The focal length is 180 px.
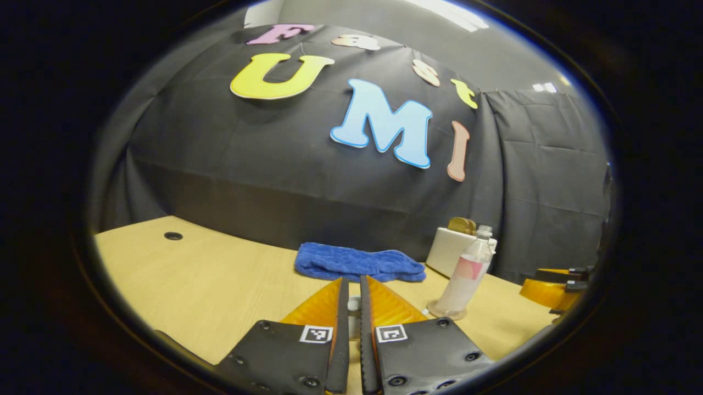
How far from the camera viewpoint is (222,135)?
0.41 metres

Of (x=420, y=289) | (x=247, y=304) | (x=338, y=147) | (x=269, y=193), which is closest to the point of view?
(x=247, y=304)

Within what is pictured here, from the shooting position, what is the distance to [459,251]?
46.5cm

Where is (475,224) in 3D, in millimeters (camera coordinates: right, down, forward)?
(426, 82, 494)

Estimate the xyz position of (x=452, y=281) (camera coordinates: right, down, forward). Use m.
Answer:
(0.189, 0.166, 0.258)

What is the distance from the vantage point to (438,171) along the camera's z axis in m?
0.64

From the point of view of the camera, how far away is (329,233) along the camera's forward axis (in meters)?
0.55

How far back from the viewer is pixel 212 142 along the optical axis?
0.40m

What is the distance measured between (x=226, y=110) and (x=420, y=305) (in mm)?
827

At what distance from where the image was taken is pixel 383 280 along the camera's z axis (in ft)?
1.34

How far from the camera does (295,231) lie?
20.39 inches

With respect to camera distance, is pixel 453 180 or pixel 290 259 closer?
pixel 290 259

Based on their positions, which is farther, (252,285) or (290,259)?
(290,259)

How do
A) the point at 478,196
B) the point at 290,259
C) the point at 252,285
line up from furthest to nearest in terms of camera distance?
the point at 478,196, the point at 290,259, the point at 252,285

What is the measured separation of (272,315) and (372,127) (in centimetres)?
63.6

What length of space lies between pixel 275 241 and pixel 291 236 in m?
0.06

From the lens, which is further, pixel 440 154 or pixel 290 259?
pixel 440 154

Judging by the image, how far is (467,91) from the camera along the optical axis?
27.79 inches

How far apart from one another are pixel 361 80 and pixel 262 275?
0.80 m

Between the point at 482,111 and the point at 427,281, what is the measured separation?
3.806 ft

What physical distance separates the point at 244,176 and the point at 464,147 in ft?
3.05

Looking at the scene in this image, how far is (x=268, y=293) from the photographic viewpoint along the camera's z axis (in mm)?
247

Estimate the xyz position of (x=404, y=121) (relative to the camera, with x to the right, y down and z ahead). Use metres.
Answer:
(0.202, -0.358, 0.585)
